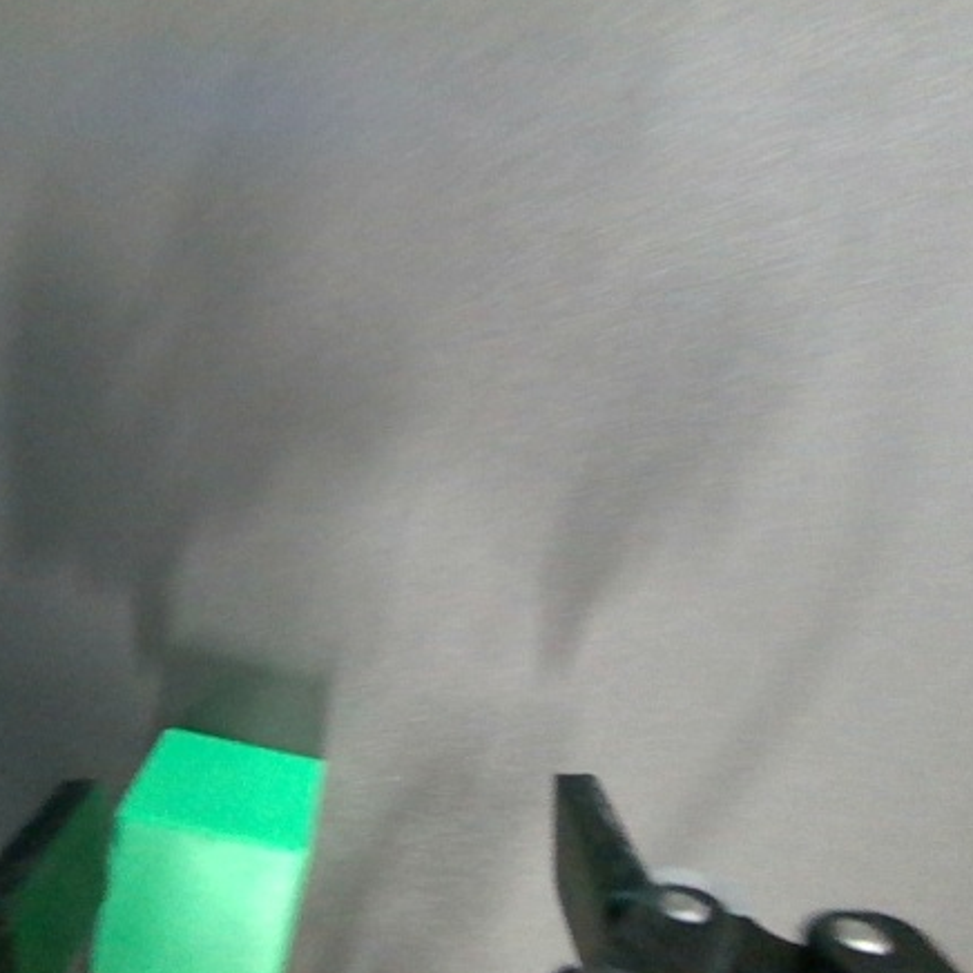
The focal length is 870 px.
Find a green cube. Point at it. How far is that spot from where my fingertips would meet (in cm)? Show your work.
Where the fingertips would meet: at (332, 843), depth ≈ 16.4 cm
Green cube: at (213, 840), depth ≈ 15.5 cm
Ahead = object depth - fingertip depth = 15.5 - 16.4 = -0.9 cm
Right of the fingertips ≈ -2.1 cm
Down from the fingertips ≈ -0.4 cm
Total distance = sqrt(ahead^2 + right^2 + down^2) = sqrt((-0.9)^2 + (-2.1)^2 + (-0.4)^2) = 2.3 cm
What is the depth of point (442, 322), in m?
0.171
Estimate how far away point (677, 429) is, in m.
0.173
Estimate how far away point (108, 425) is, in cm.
17.8
